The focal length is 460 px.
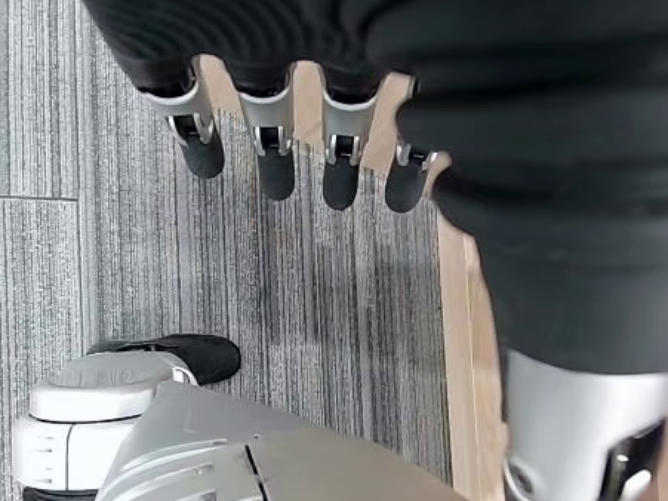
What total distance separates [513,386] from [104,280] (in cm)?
60.0

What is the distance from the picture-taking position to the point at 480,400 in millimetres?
685

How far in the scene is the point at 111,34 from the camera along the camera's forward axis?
0.289 ft

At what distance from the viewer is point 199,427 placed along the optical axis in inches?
6.57

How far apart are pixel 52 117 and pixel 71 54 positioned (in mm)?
89

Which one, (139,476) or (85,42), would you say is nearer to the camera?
(139,476)

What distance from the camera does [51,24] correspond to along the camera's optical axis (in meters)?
0.623

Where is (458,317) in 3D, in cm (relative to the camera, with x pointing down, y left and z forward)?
(10.8, -19.4, 72.9)

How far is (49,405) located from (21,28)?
565 millimetres

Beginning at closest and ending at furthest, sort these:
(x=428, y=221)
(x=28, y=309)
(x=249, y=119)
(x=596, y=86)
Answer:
(x=596, y=86), (x=249, y=119), (x=28, y=309), (x=428, y=221)

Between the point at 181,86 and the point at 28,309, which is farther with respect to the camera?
the point at 28,309

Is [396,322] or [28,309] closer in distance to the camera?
[28,309]

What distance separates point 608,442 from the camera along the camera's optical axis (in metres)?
0.075

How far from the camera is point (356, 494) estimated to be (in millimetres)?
107

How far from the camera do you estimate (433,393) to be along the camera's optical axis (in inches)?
28.26

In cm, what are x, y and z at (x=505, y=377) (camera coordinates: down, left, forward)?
(2.4, -3.2, 8.6)

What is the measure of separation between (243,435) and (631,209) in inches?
5.02

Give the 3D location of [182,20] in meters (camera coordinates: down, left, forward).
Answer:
(-0.036, 0.024, 0.079)

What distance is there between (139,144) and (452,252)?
1.584 ft

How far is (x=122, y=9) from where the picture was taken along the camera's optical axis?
78mm

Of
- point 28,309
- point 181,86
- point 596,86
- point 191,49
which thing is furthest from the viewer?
point 28,309

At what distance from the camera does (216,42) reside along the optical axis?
0.084 m

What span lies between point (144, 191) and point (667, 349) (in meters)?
0.637
